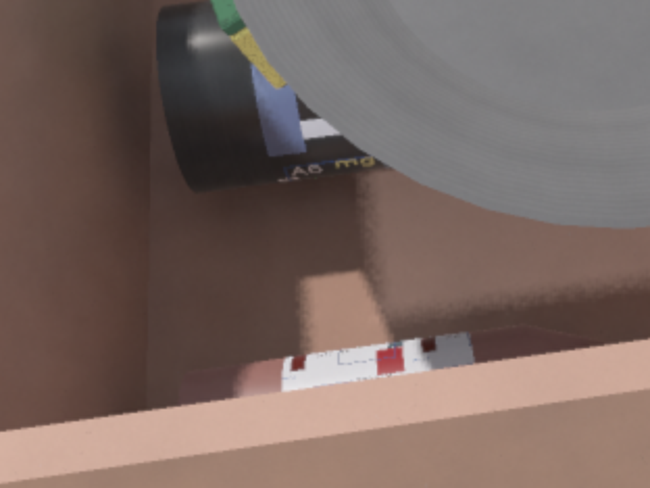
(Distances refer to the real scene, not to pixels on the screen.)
- point [378, 340] distance from point [257, 255]: 76 millimeters
- point [113, 44] range from camera: 554 millimeters
- true distance point [205, 447] to point [344, 466]: 35 millimeters
- point [378, 340] depth beyond point [344, 466]: 241 millimeters
- point [257, 255] z-depth: 552 millimeters
- point [228, 165] depth (from camera): 524 millimeters
- point [205, 447] depth from viewpoint: 263 millimeters
